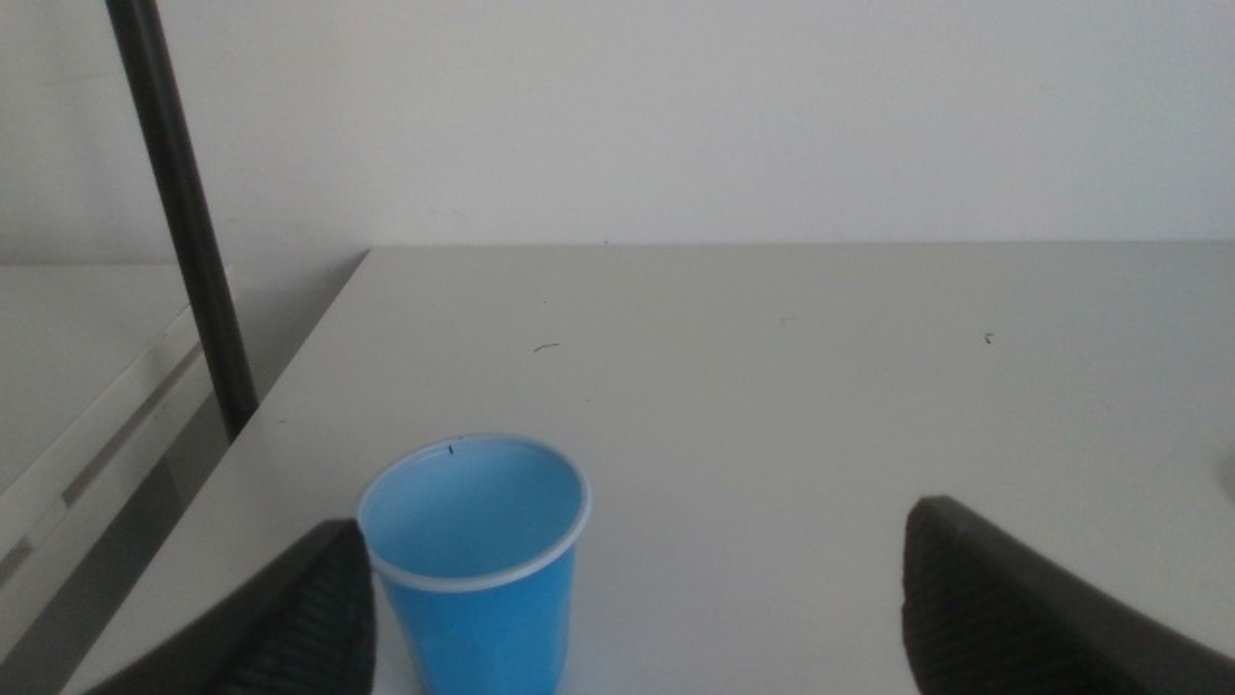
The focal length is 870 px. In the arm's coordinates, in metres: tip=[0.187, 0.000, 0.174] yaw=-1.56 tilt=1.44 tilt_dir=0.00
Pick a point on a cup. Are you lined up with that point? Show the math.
Cup: at (477, 504)
Where the gripper would land, going straight down: below the picture
Offset right in the picture ≈ -0.049 m
Offset up in the picture ≈ 0.151 m
Picture right, in the arm's axes = (cos(yaw), sin(yaw)) = (cos(-1.56), sin(-1.56)) = (0.011, -1.000)
Picture up, in the arm's axes = (-sin(yaw), cos(yaw)) = (1.000, 0.011)
Move = offset right × picture right + offset up × picture up = -0.049 × (0.011, -1.000) + 0.151 × (1.000, 0.011) = (0.150, 0.051) m
New position = tip + move = (0.187, 0.000) + (0.150, 0.051) = (0.337, 0.051) m
Length of the move = √(0.150² + 0.051²) = 0.158 m
Lined up (within 0.02 m)? 0.158 ≥ 0.02, so no
